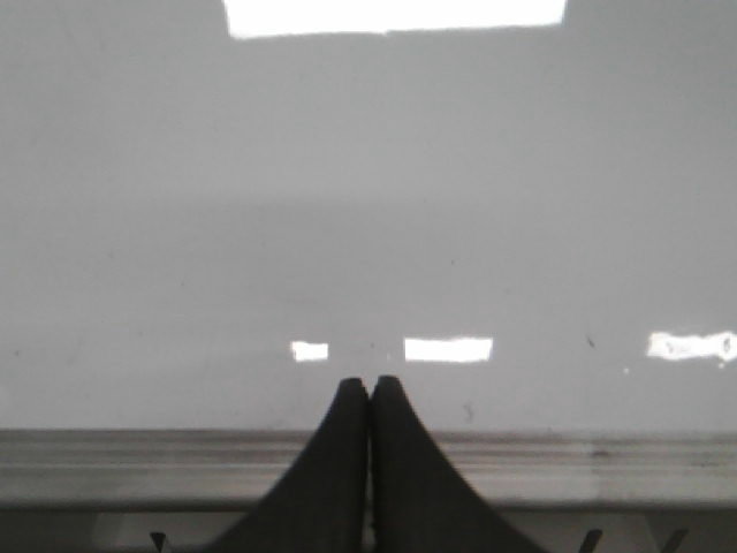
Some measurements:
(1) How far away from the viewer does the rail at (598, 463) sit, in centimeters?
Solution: 16.1 centimeters.
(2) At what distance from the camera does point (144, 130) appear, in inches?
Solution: 6.6 inches.
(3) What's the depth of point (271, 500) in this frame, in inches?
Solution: 2.8 inches.
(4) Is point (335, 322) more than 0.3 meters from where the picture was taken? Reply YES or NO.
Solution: NO.
